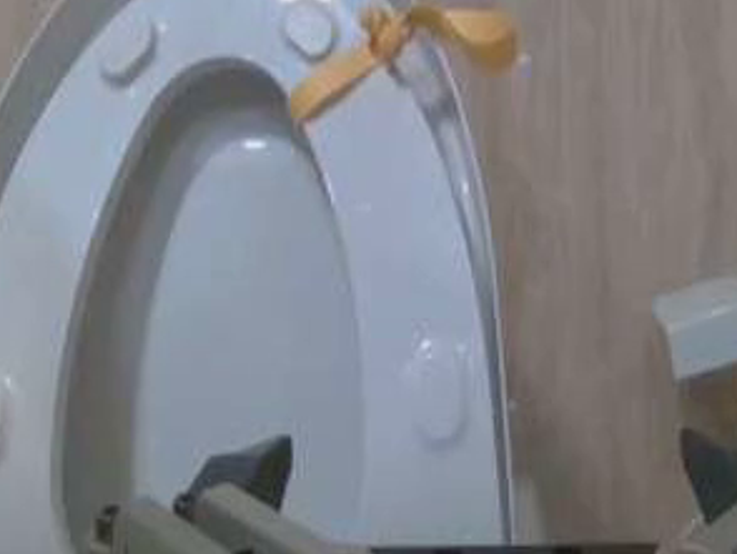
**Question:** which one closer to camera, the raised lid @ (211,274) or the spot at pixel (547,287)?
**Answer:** The closer one is the raised lid @ (211,274).

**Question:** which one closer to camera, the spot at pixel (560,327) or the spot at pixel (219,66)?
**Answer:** The closer one is the spot at pixel (219,66).

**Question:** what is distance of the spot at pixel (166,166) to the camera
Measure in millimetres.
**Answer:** Roughly 582 mm.

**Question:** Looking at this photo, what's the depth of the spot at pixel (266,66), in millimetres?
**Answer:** 549 mm from the camera.

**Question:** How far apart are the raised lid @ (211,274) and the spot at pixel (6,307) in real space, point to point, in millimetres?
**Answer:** The distance is about 129 mm.

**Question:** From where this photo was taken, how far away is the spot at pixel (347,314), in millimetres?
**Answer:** It's about 566 mm away.

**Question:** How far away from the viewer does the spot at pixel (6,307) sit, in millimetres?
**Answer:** Close to 558 mm.

